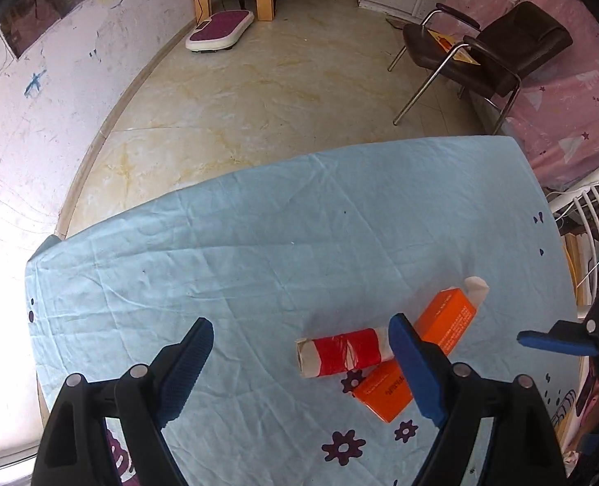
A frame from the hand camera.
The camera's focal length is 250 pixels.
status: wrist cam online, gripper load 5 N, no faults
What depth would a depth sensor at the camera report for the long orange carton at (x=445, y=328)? About 12.1 cm.
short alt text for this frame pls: Gripper over a cloth-covered table with small packages
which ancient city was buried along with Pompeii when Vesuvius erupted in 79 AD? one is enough Herculaneum
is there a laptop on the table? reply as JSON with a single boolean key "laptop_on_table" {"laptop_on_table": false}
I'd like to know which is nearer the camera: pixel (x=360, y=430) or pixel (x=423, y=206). Pixel (x=360, y=430).
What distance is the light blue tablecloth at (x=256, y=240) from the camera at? About 14.4 cm.
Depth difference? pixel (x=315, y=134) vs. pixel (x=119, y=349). About 94.4 cm.
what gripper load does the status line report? The reported gripper load is 5 N.
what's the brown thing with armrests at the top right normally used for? It's a chair, used for sitting on.
